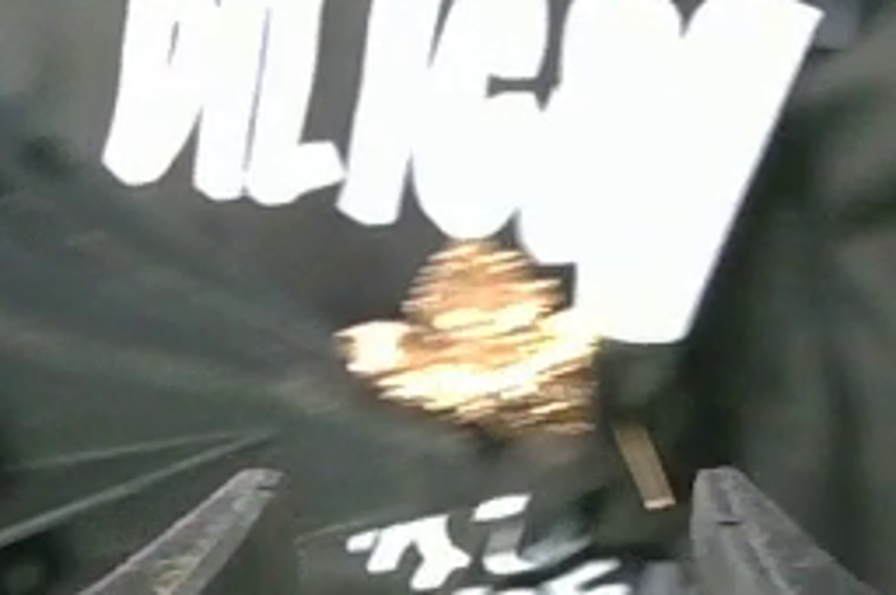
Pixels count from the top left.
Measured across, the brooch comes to 1.0 inches.
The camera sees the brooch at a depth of 7.7 inches.
